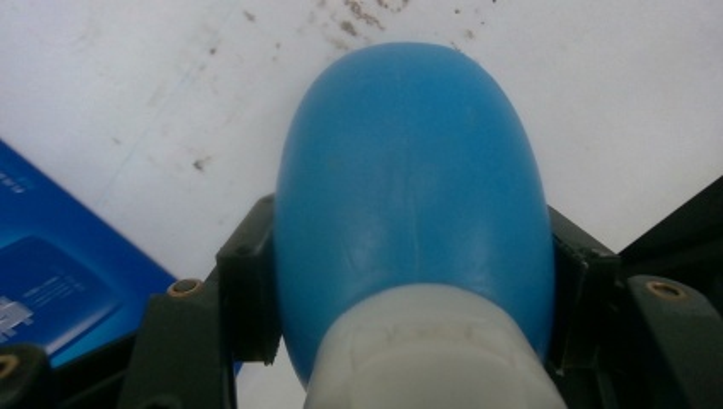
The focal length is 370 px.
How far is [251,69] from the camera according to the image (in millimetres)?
231

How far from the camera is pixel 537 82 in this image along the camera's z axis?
0.226 m

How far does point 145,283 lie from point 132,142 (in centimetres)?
9.8

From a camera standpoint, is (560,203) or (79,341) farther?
(560,203)

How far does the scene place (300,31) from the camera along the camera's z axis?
223mm

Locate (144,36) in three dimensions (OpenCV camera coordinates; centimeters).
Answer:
(-13.5, -10.5, 22.8)

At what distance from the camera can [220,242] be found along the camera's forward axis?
0.892ft

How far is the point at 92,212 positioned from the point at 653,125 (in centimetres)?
38.6

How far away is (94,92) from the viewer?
240mm

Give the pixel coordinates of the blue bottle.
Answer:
[413, 196]

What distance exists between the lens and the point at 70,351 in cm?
19.5

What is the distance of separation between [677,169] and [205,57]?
31.2 centimetres

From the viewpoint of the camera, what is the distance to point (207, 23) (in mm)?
224

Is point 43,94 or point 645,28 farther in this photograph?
point 43,94

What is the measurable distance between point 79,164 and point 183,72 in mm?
104

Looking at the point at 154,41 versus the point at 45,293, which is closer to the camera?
the point at 45,293

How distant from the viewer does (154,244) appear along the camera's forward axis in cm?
27.5

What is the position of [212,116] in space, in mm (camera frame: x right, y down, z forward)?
(-98, -58, 242)
